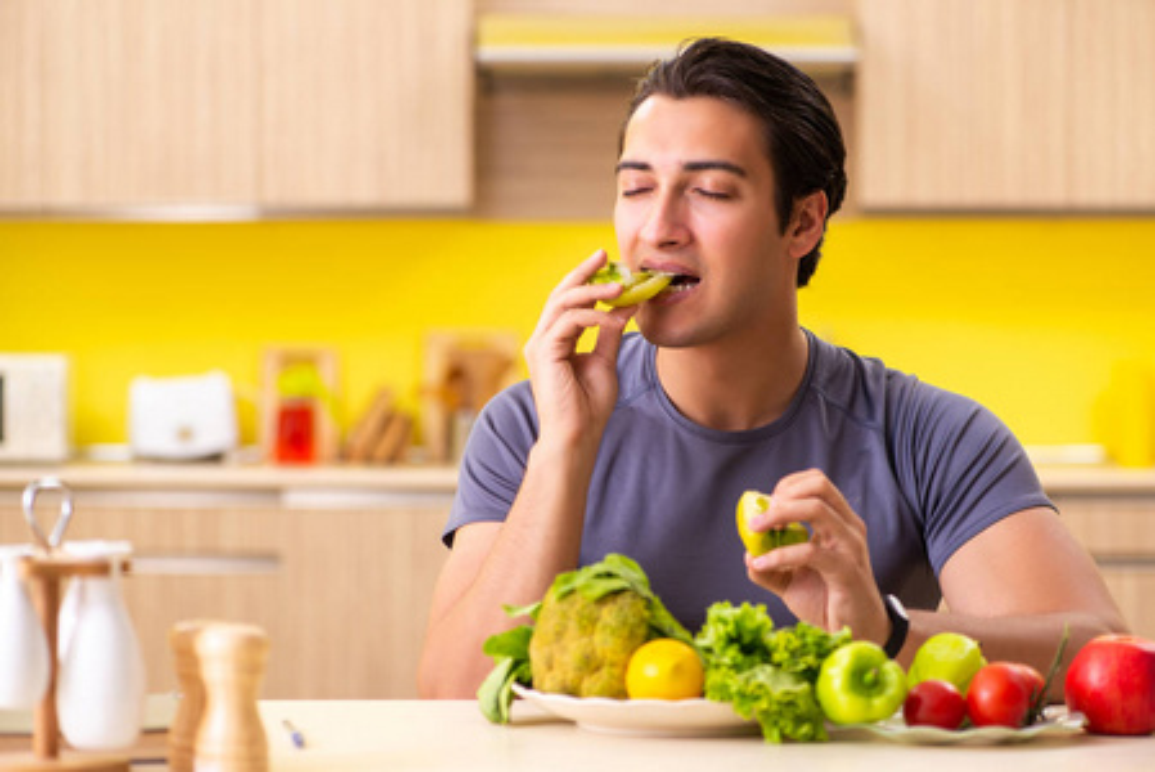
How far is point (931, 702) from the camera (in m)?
2.204
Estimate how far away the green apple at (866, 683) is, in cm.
216.6
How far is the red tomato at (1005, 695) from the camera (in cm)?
219.9
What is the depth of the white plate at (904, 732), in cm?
219.7
